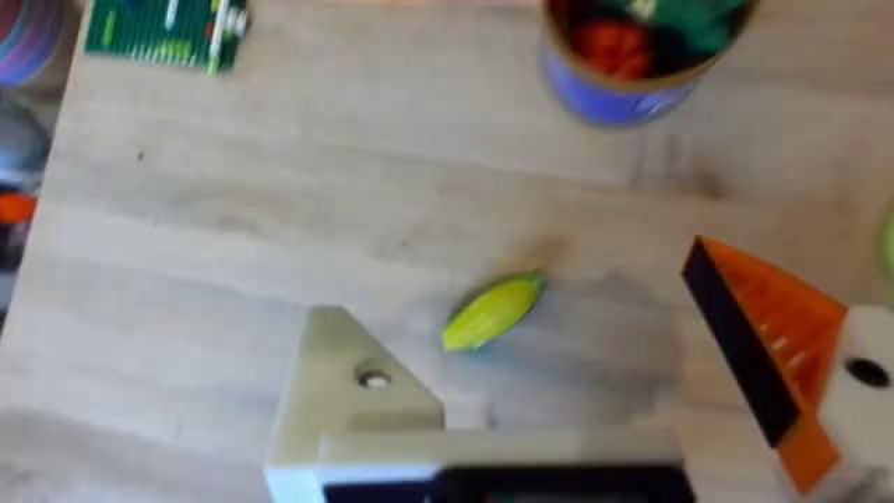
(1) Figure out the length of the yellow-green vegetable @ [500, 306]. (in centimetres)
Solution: 10.0cm.
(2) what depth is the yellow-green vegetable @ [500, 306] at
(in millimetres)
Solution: 402mm.
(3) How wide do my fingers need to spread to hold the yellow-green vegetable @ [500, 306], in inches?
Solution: 1.4in.
